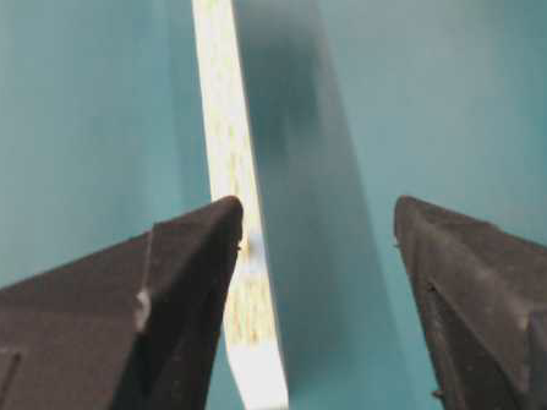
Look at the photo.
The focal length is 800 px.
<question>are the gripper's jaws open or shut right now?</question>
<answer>open</answer>
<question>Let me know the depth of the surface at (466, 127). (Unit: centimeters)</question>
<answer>Around 33.6 cm</answer>
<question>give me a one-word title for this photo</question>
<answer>gripper</answer>
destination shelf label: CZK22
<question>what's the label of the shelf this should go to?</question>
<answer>it should go to the shelf labelled CZK22.</answer>
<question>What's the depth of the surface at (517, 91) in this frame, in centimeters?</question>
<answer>Around 34.4 cm</answer>
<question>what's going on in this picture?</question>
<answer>two dark gripper fingers are above a blue-green surface with a long, pale strip on it.</answer>
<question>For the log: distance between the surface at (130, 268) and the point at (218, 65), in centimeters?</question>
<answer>Around 20.0 cm</answer>
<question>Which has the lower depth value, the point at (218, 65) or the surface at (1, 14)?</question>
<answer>The point at (218, 65)</answer>
